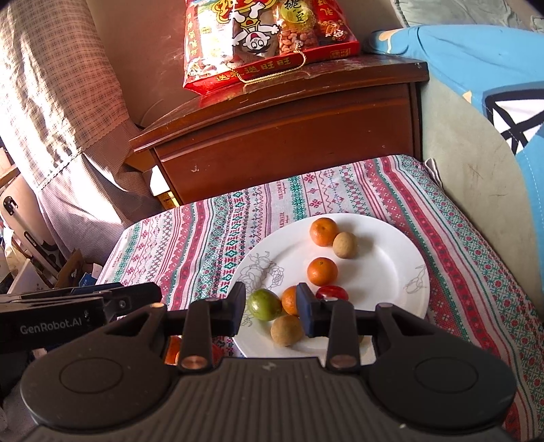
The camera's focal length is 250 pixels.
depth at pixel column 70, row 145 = 17.5 inches
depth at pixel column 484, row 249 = 7.6 inches
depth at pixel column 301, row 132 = 14.3 inches
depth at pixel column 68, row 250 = 22.8 inches
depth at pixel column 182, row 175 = 16.9 inches
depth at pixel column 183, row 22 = 21.7 inches
